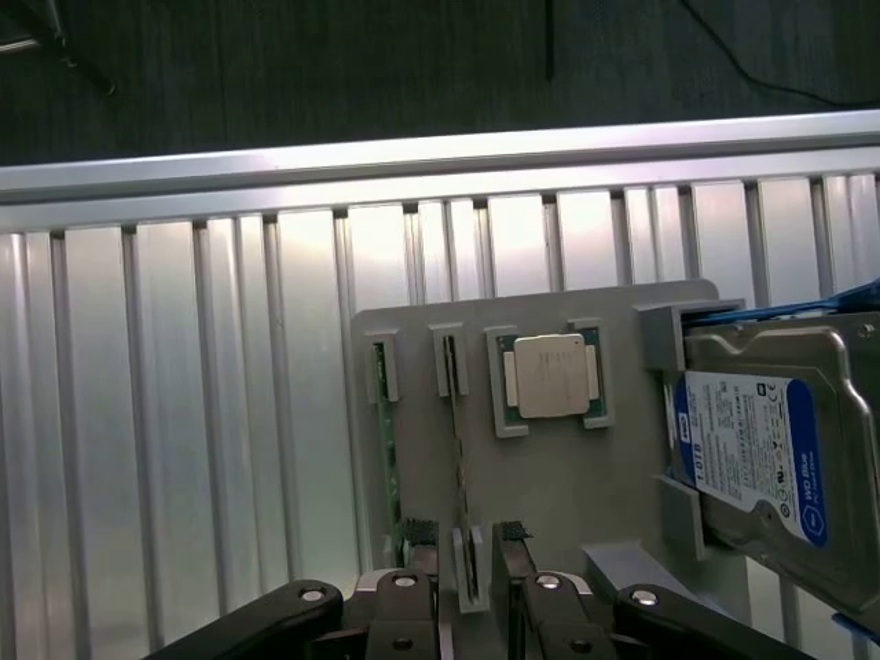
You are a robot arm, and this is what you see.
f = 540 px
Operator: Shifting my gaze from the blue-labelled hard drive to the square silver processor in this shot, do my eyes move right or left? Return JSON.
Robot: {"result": "left"}
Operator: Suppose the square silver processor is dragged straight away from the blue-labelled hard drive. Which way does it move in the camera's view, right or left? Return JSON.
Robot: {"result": "left"}
